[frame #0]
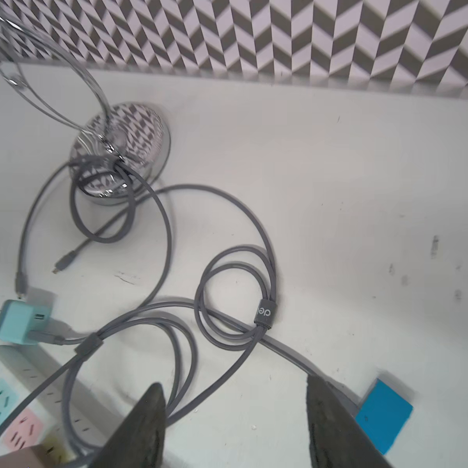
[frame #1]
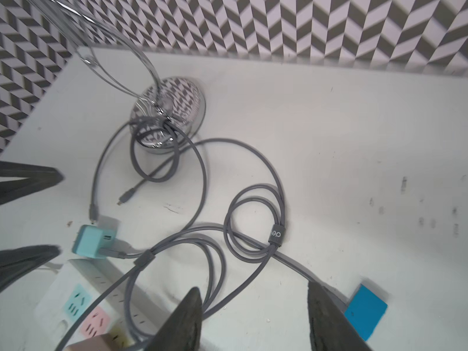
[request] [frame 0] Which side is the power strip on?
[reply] Left.
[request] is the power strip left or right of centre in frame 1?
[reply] Left.
